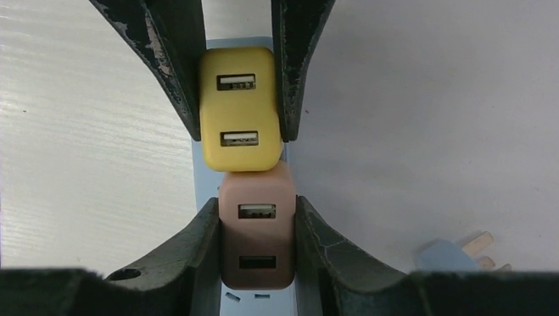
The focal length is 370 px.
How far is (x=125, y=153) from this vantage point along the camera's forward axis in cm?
20.0

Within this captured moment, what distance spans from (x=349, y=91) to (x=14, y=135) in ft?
0.618

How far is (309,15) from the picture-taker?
0.279ft

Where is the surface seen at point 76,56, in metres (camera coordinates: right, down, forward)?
(-0.108, -0.054, 0.190)

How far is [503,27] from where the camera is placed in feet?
0.577

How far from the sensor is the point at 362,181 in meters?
0.195

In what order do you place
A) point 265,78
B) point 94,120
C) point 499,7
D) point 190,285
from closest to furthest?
point 190,285 → point 265,78 → point 499,7 → point 94,120

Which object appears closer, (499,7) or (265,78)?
(265,78)

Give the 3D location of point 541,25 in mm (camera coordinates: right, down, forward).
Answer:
(121, -61, 175)

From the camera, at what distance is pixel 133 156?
199 mm

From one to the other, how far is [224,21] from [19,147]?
0.139 meters

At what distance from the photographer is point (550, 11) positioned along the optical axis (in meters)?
0.173

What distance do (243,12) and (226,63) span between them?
79mm

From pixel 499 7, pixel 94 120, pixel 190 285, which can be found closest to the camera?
pixel 190 285

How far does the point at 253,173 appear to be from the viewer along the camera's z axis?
0.408 ft

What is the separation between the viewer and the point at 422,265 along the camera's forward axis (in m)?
0.203

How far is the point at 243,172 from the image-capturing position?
126 mm

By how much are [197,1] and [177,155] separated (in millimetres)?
97

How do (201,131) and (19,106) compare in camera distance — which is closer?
(201,131)

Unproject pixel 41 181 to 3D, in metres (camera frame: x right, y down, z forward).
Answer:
(-0.140, 0.014, 0.206)

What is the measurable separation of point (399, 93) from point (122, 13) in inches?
5.49

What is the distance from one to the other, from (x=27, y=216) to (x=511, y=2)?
0.282 m

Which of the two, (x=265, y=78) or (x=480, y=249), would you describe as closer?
(x=265, y=78)
